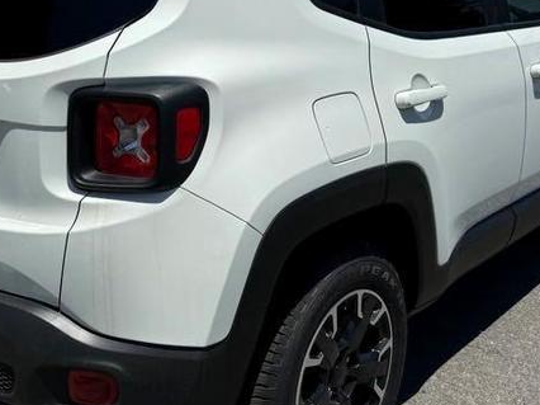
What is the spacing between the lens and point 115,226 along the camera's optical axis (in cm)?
204

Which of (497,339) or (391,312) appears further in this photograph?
(497,339)

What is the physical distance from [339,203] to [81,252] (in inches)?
28.9

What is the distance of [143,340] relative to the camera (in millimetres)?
2098

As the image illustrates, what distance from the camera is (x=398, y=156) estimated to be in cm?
266

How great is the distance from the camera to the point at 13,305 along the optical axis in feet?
7.09

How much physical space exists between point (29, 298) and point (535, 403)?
6.70 feet

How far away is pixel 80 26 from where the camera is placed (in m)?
2.10

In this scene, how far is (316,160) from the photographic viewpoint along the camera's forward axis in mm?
2333

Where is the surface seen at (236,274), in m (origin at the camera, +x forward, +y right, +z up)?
(2.16, -0.08, -0.17)

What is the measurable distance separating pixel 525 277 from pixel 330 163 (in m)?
2.53

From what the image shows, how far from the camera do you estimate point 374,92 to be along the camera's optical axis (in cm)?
258

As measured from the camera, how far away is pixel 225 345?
7.16ft

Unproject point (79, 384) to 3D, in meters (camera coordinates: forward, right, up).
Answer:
(2.13, -0.46, -0.44)

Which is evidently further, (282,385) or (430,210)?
(430,210)

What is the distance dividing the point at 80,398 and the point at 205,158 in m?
0.66

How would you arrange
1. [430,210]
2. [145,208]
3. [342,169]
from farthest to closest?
1. [430,210]
2. [342,169]
3. [145,208]

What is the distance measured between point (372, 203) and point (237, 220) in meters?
0.57

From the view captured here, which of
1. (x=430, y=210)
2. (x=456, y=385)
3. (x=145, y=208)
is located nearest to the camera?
(x=145, y=208)

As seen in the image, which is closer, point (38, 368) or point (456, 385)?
point (38, 368)

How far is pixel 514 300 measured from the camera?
14.1ft

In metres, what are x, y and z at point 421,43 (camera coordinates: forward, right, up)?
(2.85, 0.48, 0.51)

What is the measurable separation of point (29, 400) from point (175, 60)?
2.98 feet
